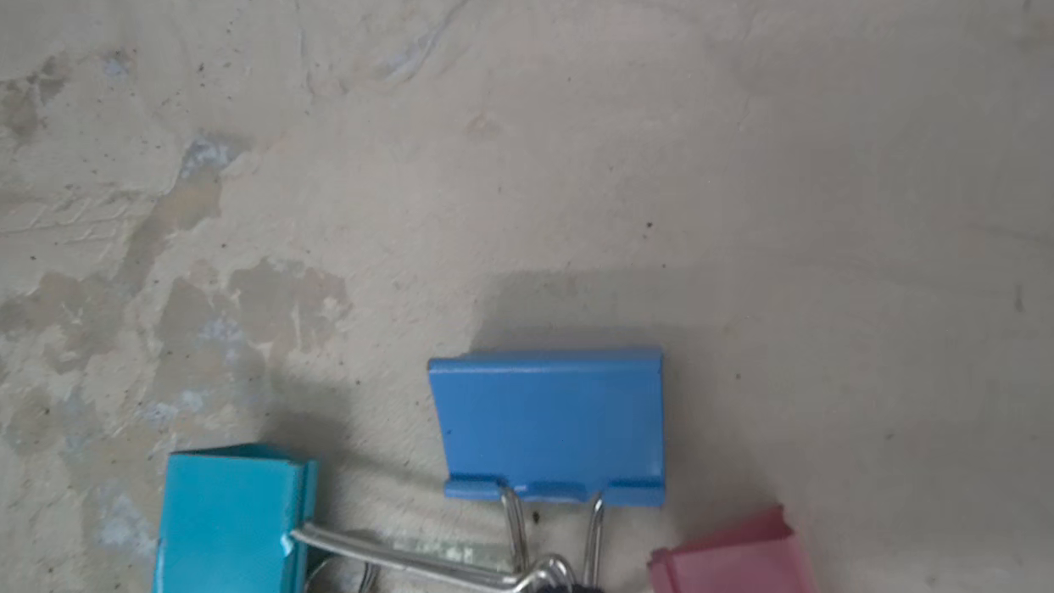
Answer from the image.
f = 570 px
[request] What is the depth value of the blue clip @ <553, 420>? Say it as you would aloud.
[reply] thirteen centimetres
[request] How wide is the blue clip @ <553, 420>, so I know how far to open the claw? Say it as you would aloud.
[reply] three centimetres
[request] Give me a length estimate for the blue clip @ <553, 420>. Say it as you would aloud.
[reply] five centimetres
